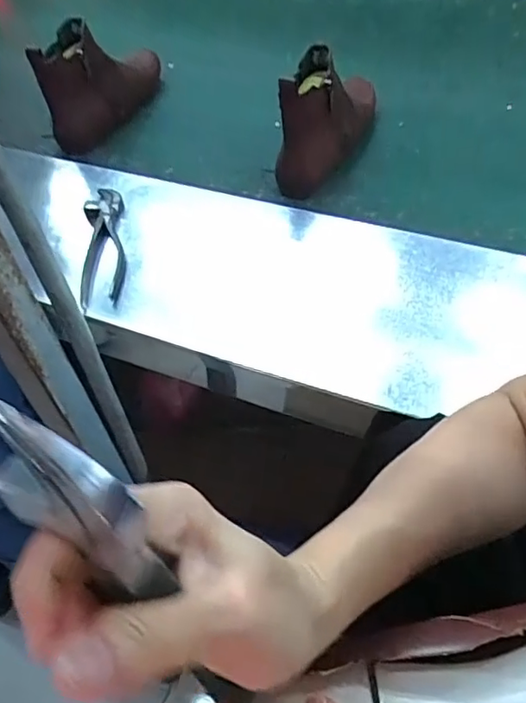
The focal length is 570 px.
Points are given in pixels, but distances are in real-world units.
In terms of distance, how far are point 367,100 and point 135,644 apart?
860 mm

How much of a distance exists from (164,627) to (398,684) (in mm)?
139

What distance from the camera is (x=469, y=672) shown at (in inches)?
9.92

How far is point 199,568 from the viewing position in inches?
7.77

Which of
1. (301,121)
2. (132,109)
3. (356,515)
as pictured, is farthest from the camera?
(132,109)

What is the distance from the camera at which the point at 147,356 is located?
0.60 meters

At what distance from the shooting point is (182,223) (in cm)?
73.5

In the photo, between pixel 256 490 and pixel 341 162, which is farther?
pixel 341 162

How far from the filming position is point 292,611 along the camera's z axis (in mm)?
201

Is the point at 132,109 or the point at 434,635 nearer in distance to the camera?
the point at 434,635

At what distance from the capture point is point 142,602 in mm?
174

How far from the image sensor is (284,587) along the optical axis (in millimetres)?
205

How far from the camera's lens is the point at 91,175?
793 millimetres

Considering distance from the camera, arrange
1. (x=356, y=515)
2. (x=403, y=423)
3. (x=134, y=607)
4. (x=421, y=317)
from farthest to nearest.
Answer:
(x=421, y=317) > (x=403, y=423) > (x=356, y=515) > (x=134, y=607)

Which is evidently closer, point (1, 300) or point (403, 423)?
point (1, 300)

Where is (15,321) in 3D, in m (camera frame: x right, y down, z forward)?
(-0.154, -0.019, 0.356)

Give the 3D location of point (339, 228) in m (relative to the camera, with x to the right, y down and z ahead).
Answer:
(0.088, -0.141, 0.663)

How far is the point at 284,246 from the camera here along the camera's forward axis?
70.8 cm

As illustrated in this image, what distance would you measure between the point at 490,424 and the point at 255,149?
2.168ft

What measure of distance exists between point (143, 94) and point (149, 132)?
0.260ft

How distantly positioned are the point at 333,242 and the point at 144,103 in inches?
18.05

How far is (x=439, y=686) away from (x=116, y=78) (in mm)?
865

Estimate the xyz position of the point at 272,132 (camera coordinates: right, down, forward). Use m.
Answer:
(0.014, -0.323, 0.854)
